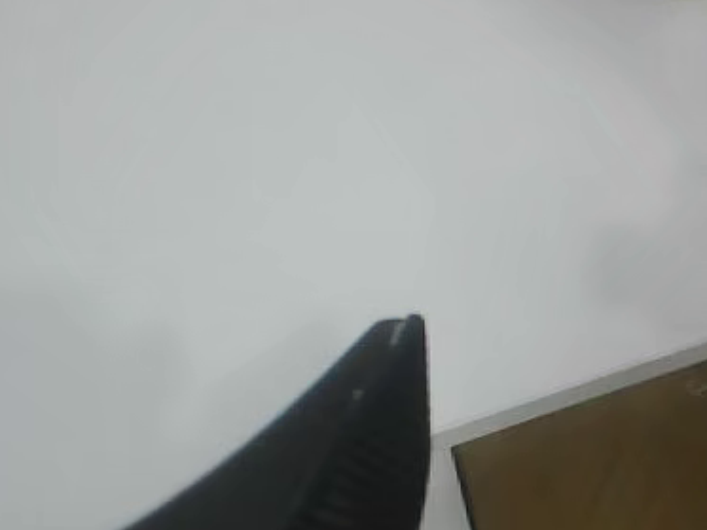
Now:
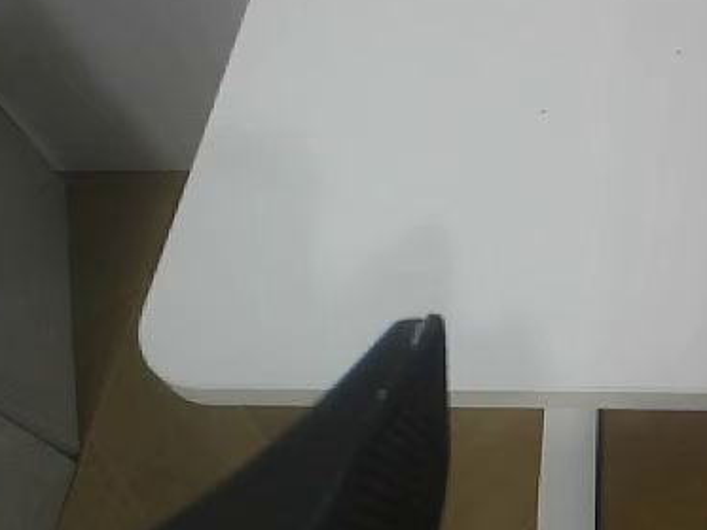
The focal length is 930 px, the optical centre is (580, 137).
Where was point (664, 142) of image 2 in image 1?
[407, 182]
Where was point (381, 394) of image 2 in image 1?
on the gripper
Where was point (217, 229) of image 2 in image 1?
out of view
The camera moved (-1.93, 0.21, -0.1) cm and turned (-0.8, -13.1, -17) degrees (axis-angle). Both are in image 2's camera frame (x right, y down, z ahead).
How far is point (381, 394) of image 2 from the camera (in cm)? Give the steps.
Match in image 1: it moves with the camera, so can't triangulate
Estimated depth ≈ 9.4 cm
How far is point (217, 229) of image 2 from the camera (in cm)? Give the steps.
Match in image 1: out of view, so can't triangulate
Estimated depth ≈ 35.9 cm
